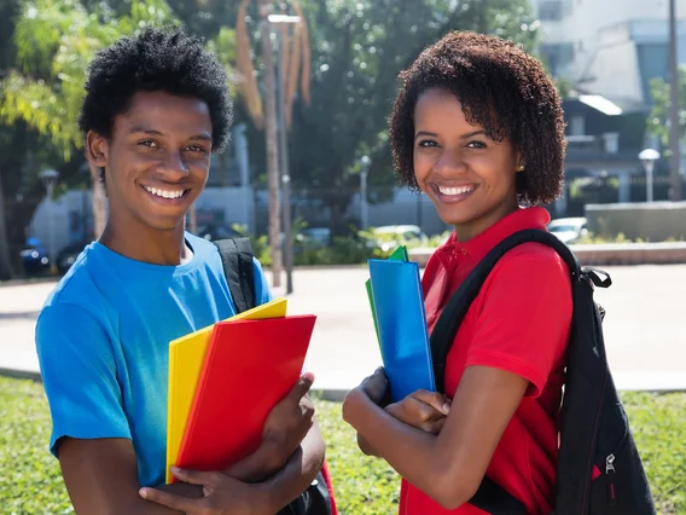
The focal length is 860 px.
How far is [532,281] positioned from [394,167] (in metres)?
0.84

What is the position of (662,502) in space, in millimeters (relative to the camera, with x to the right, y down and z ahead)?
(1581, 1210, 4258)

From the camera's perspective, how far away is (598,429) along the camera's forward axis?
1719mm

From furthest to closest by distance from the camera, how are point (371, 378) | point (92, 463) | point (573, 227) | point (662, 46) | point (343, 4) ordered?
point (662, 46)
point (343, 4)
point (573, 227)
point (371, 378)
point (92, 463)

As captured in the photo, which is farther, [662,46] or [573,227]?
[662,46]

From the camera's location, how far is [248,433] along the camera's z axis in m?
1.78

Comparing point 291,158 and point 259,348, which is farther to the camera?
point 291,158

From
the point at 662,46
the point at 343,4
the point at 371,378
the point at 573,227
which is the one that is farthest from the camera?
the point at 662,46

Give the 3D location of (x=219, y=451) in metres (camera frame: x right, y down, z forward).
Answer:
(-0.25, 0.39, 1.72)

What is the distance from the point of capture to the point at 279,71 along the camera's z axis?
17606mm

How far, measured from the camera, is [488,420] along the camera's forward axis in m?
1.66

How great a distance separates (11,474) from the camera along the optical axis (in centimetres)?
485

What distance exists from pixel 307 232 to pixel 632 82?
2577 centimetres

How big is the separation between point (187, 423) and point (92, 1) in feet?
87.0

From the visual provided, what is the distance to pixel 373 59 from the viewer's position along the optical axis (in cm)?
2975

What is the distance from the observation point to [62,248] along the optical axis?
95.3ft

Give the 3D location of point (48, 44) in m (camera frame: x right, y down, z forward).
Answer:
(-5.83, -4.22, 17.01)

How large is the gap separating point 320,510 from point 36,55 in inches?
701

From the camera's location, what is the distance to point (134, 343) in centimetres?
181

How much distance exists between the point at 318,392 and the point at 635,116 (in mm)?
39630

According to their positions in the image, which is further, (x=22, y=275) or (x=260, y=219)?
(x=260, y=219)

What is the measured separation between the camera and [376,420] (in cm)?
186

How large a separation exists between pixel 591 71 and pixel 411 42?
24.6 meters
